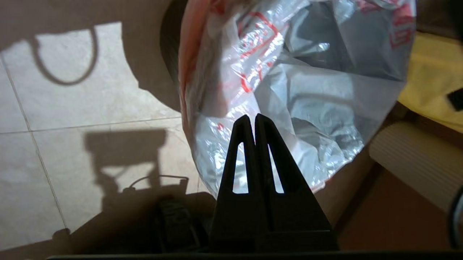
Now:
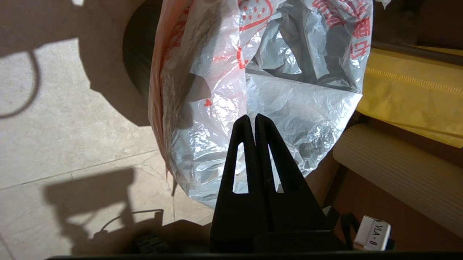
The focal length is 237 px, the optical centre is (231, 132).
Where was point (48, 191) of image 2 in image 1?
[88, 139]
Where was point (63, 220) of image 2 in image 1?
[98, 169]
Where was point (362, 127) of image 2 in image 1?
[407, 126]
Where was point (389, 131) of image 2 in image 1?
[439, 133]
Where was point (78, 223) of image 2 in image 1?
[110, 175]
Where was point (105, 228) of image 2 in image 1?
[133, 185]
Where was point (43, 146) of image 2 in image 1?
[88, 94]
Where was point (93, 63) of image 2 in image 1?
[142, 18]
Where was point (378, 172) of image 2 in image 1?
[418, 174]
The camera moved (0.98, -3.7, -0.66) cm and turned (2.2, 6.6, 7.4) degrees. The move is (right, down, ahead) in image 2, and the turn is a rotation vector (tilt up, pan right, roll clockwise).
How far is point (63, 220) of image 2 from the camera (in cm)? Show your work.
In image 1: (98, 169)
Lens distortion: small
Corrected for the turn = (98, 169) rotated by (-2.2, -6.6, -7.4) degrees = (65, 202)
Disparity in y = 202 − 220 = -18 px
Pixels from centre = 202 − 132 = 70 px
Depth = (focal length × move down − pixels from centre × move ahead) ÷ disparity = (237 × (-3.7) − 70 × (-0.66)) ÷ (-18) = (-876.9 − (-46.2)) ÷ (-18) = -830.7 ÷ (-18) = 46.2 cm
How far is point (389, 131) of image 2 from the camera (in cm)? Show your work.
In image 1: (439, 133)
Lens distortion: small
Corrected for the turn = (439, 133) rotated by (-2.2, -6.6, -7.4) degrees = (394, 119)
Disparity in y = 119 − 131 = -12 px
Pixels from centre = 119 − 132 = -13 px
Depth = (focal length × move down − pixels from centre × move ahead) ÷ disparity = (237 × (-3.7) − (-13) × (-0.66)) ÷ (-12) = (-876.9 − 8.58) ÷ (-12) = -885.48 ÷ (-12) = 73.8 cm
